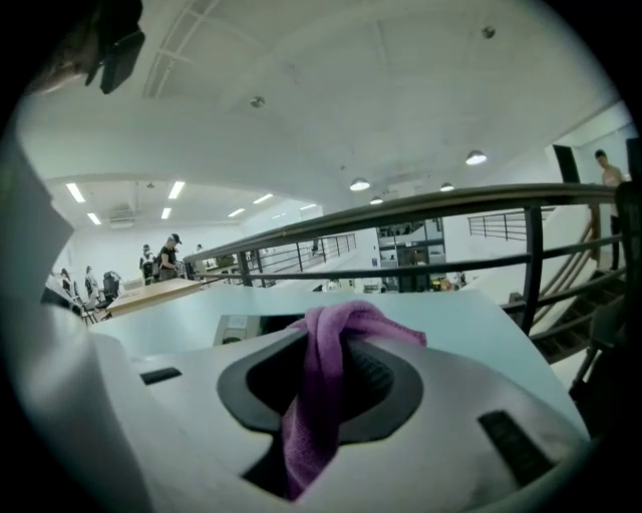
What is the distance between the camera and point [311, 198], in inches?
~162.0 in
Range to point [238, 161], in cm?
~227.5 cm
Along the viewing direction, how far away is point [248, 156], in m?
~2.381 m
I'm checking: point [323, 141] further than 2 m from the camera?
yes
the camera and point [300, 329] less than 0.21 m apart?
yes
